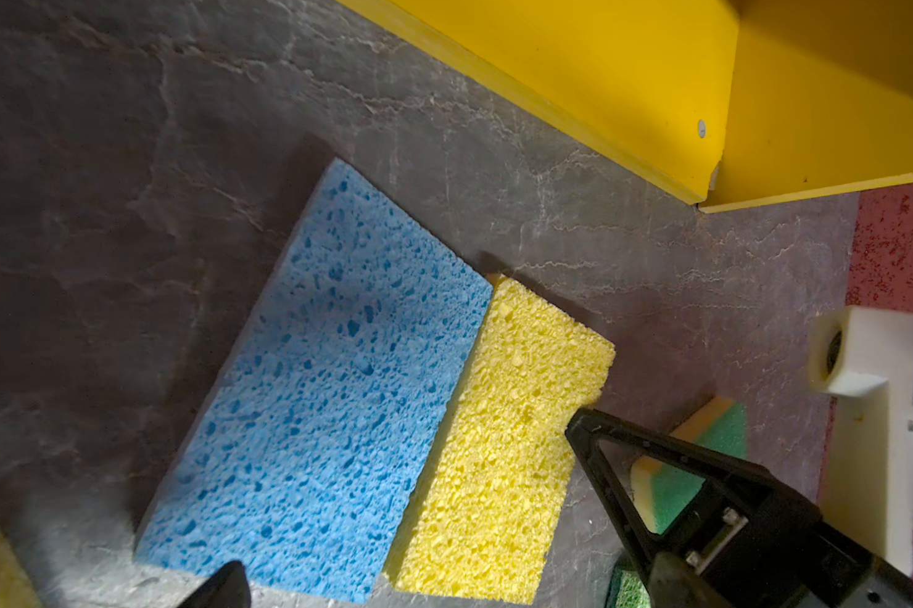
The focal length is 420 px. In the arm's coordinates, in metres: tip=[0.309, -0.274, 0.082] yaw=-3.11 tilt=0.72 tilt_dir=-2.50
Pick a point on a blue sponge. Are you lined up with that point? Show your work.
Blue sponge: at (288, 486)
Where the gripper would land if lowered straight down: (353, 490)
Gap right in the image ≈ -0.021 m
Gap up in the image ≈ 0.007 m
Image right, in the arm's axes = (cos(yaw), sin(yaw)) = (cos(-3.11), sin(-3.11)) = (-1.000, -0.032)
Image up, in the arm's axes = (-sin(yaw), cos(yaw)) = (0.032, -1.000)
Move = gap right × image right + gap up × image up = -0.021 × (-1.000, -0.032) + 0.007 × (0.032, -1.000) = (0.021, -0.006) m
Goal = tip + move = (0.309, -0.274) + (0.021, -0.006) = (0.330, -0.280) m
Length of the move = √(0.021² + (-0.006)²) = 0.022 m
Lined up (within 0.02 m)? 0.022 ≥ 0.02, so no
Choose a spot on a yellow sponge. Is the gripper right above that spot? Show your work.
Yellow sponge: at (473, 539)
Where the gripper would land if lowered straight down: (353, 490)
Gap right in the image ≈ 0.049 m
Gap up in the image ≈ -0.032 m
Image right, in the arm's axes = (cos(yaw), sin(yaw)) = (cos(-3.11), sin(-3.11)) = (-1.000, -0.032)
Image up, in the arm's axes = (-sin(yaw), cos(yaw)) = (0.032, -1.000)
Move = gap right × image right + gap up × image up = 0.049 × (-1.000, -0.032) + (-0.032) × (0.032, -1.000) = (-0.050, 0.030) m
Goal = tip + move = (0.309, -0.274) + (-0.050, 0.030) = (0.259, -0.244) m
Length of the move = √((-0.050)² + 0.030²) = 0.058 m
Lined up (within 0.02 m)? 0.058 ≥ 0.02, so no
